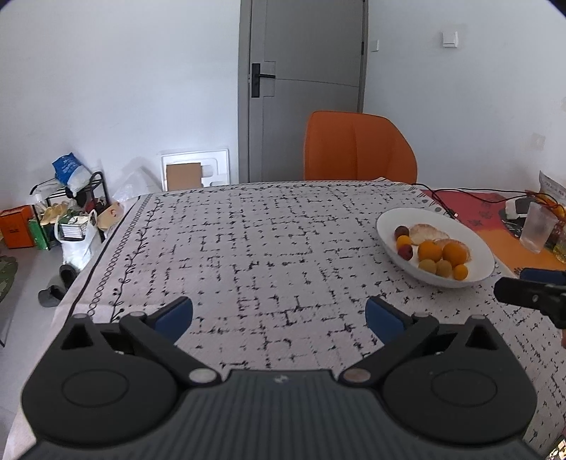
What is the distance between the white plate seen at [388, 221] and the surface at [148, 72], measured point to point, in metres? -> 1.675
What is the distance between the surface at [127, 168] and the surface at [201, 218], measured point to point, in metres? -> 1.507
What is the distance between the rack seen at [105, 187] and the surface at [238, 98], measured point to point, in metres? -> 1.118
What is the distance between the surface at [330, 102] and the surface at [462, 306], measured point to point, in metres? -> 1.674
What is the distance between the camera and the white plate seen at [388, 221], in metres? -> 0.399
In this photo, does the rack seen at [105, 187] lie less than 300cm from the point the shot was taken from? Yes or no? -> yes
